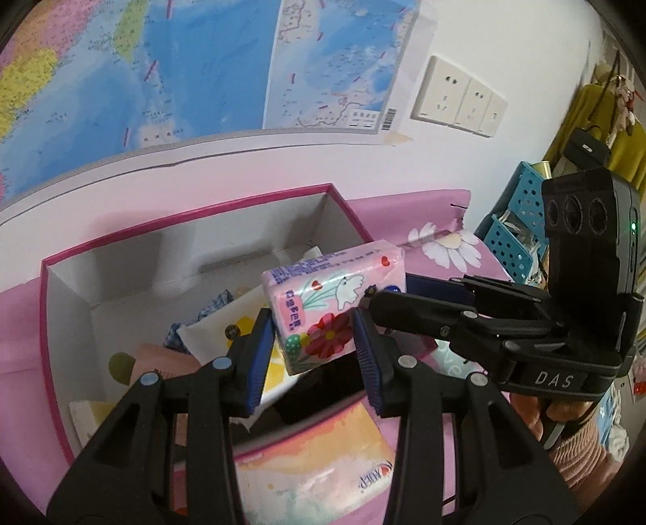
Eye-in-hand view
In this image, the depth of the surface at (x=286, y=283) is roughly 0.104 metres.
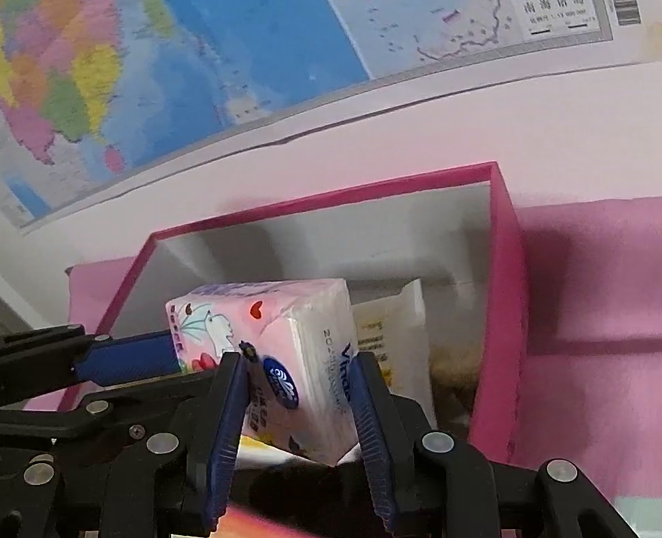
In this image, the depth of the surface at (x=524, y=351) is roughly 0.205 metres.
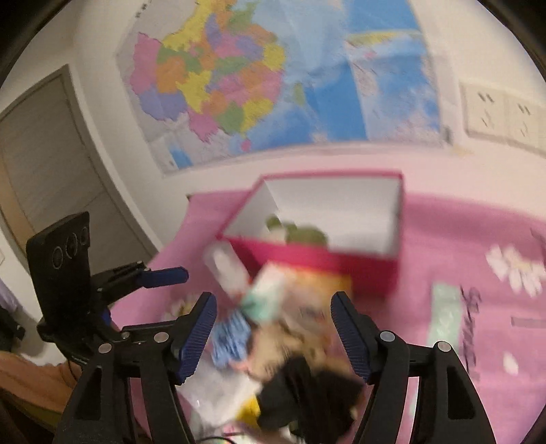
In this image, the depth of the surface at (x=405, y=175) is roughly 0.308 metres.
